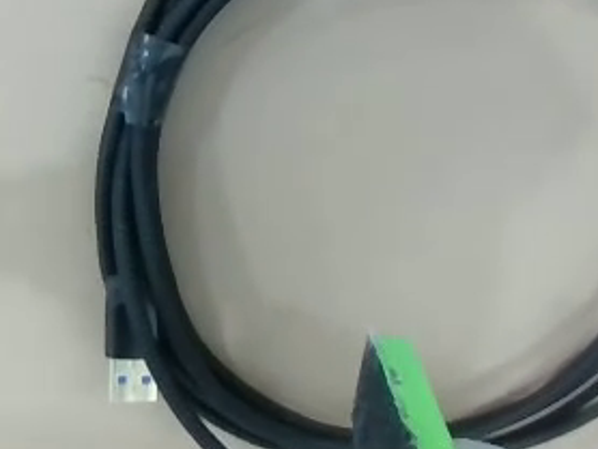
the spot at pixel (80, 9) distance from lens:
17.5 centimeters.
estimated depth of the spot at pixel (411, 248):
20.1 centimeters.
the spot at pixel (500, 87) camera depth:
19.0 centimeters.
distance from the spot at pixel (80, 9) to the spot at pixel (500, 87):
10.5 centimeters.
the spot at pixel (7, 241) range from camera:
19.2 centimeters.
the spot at pixel (220, 9) z distance from camera:
16.9 centimeters.
distance the spot at pixel (143, 3) to the spot at pixel (269, 134):
4.4 centimeters.
